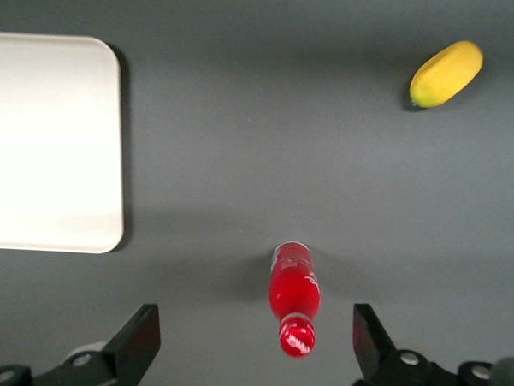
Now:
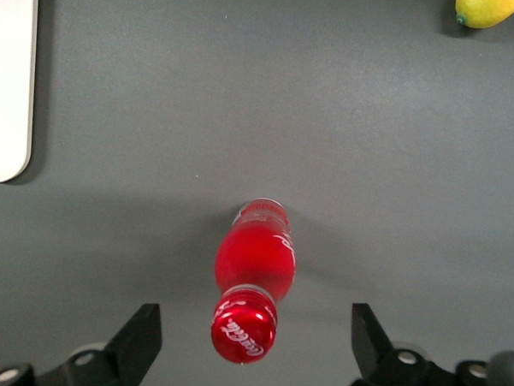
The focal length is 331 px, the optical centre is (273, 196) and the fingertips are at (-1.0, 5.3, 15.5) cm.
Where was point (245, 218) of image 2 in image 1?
[282, 264]
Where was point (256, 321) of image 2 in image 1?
[303, 334]
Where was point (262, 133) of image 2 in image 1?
[283, 196]
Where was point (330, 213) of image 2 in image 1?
[340, 245]
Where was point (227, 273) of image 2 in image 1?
[279, 305]
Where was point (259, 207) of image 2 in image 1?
[289, 252]
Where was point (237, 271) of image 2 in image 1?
[286, 304]
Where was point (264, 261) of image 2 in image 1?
[301, 296]
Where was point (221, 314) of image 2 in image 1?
[284, 332]
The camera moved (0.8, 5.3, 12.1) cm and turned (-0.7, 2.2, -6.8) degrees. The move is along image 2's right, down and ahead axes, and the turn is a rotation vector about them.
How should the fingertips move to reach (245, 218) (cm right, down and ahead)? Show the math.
Same point in image 1: (282, 264)
Lens distortion: small
Corrected for the turn = (282, 264) rotated by (0.7, -2.2, 6.8) degrees = (261, 260)
Shift in y = 260 - 218 = 42 px
Pixels from centre = 260 - 196 = 64 px
Depth = (focal length * move down - pixels from centre * move ahead) / shift = (331 * 5.3 - 64 * 12.1) / 42 = (1754.3 - 774.4) / 42 = 979.9 / 42 = 23.3 cm
Right of the camera = (x - centre x) * depth / focal length = (245 - 273) * 23.3 / 331 = -2.0 cm
Down from the camera = (y - centre y) * depth / focal length = (218 - 196) * 23.3 / 331 = 1.5 cm
Offset = (right, down, depth) - fingertips = (-2.0, 1.5, 23.3) - (-1.0, 5.3, 15.5) = (-1.0, -3.8, 7.8) cm
Is that point where the fingertips would close? no
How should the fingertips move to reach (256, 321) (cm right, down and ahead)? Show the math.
Same point in image 1: (303, 334)
Lens distortion: small
Corrected for the turn = (303, 334) rotated by (0.7, -2.2, 6.8) degrees = (274, 331)
Shift in x = 274 - 256 = 18 px
Pixels from centre = 274 - 273 = 1 px
Depth = (focal length * move right - pixels from centre * move ahead) / shift = (331 * 0.8 - 1 * 12.1) / 18 = (264.8 - 12.1) / 18 = 252.7 / 18 = 14.0 cm
Right of the camera = (x - centre x) * depth / focal length = (256 - 273) * 14.0 / 331 = -0.7 cm
Down from the camera = (y - centre y) * depth / focal length = (321 - 196) * 14.0 / 331 = 5.3 cm
Offset = (right, down, depth) - fingertips = (-0.7, 5.3, 14.0) - (-1.0, 5.3, 15.5) = (0.3, 0.0, -1.5) cm
Is that point where the fingertips would close? yes
